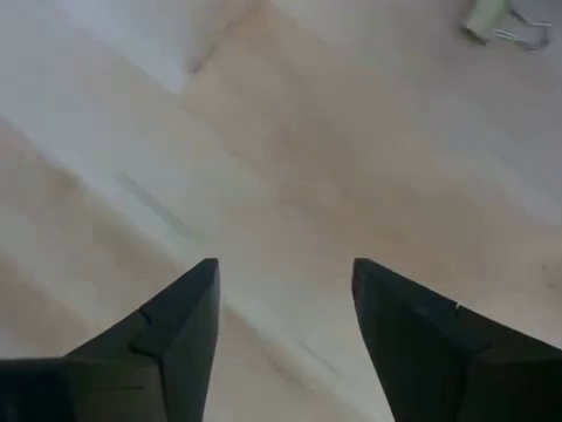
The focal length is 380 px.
what's the real distance the small binder clip at pixel (487, 16) to the point at (364, 320)
Answer: About 3.8 inches
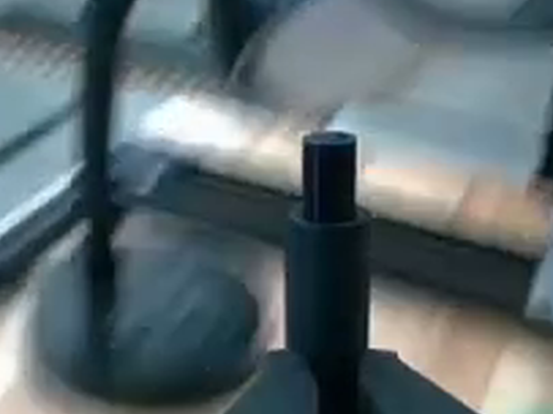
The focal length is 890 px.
what's the real distance the point at (162, 322) to the dark pen at pixel (325, 295)
Answer: About 14.1 inches
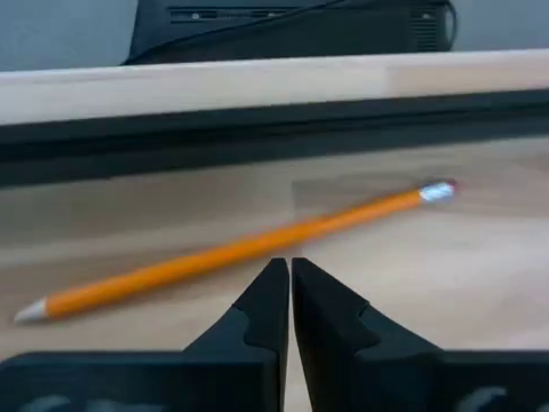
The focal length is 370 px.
what's the real distance the point at (405, 78) to the orange pencil at pixel (229, 248)
Answer: About 4.3 inches
